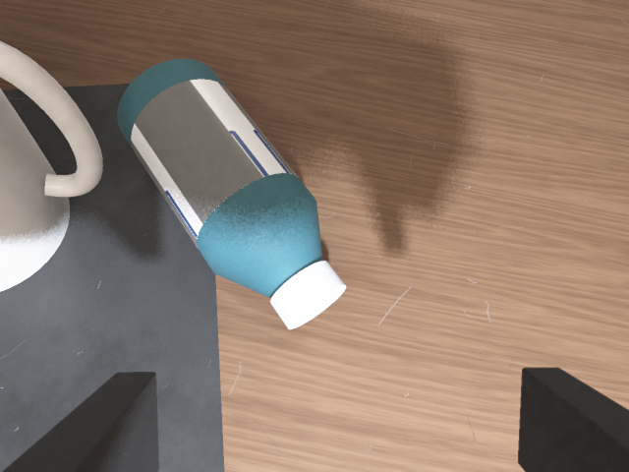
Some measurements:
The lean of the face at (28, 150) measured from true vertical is 5°.
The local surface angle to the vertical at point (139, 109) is 50°.
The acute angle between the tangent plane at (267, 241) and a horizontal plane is 33°.
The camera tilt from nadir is 25°.
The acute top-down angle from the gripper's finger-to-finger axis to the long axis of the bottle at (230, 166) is 55°.
